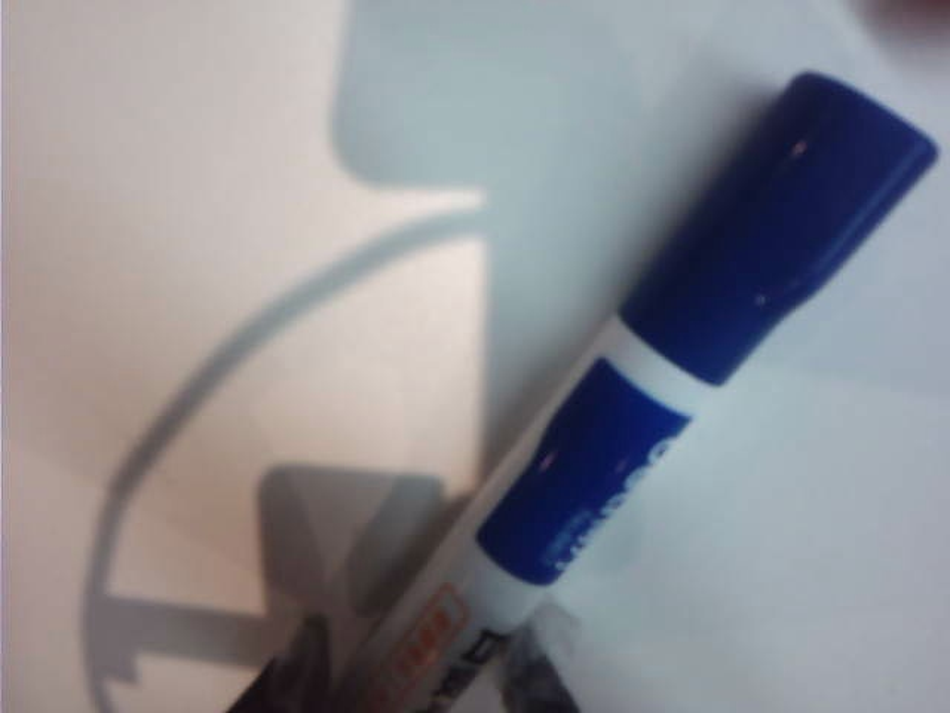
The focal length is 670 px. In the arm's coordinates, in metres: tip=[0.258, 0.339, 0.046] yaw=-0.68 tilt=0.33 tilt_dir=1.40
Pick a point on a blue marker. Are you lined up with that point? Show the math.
Blue marker: pixel (829, 159)
Going straight down, the gripper lands at: (420, 617)
Gap right in the picture ~ 0.043 m
Gap up in the picture ~ 0.063 m
Picture right, in the arm's axes = (cos(yaw), sin(yaw)) = (cos(-0.68), sin(-0.68)) = (0.778, -0.629)
Picture up, in the arm's axes = (-sin(yaw), cos(yaw)) = (0.629, 0.778)
Move = gap right * picture right + gap up * picture up = 0.043 * (0.778, -0.629) + 0.063 * (0.629, 0.778) = (0.073, 0.022) m
Target = tip + move = (0.258, 0.339) + (0.073, 0.022) = (0.331, 0.361) m
Distance to move = sqrt(0.073**2 + 0.022**2) = 0.076 m
Lined up (within 0.02 m)? 0.076 >= 0.02, so no
